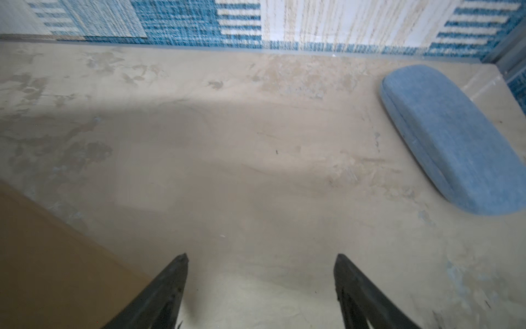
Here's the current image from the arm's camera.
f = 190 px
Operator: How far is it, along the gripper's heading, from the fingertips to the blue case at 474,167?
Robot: 7.0 centimeters ahead.
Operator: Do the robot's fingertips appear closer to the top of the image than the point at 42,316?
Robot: Yes.
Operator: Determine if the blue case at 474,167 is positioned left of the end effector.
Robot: no
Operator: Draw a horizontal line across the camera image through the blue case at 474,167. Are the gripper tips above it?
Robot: No.
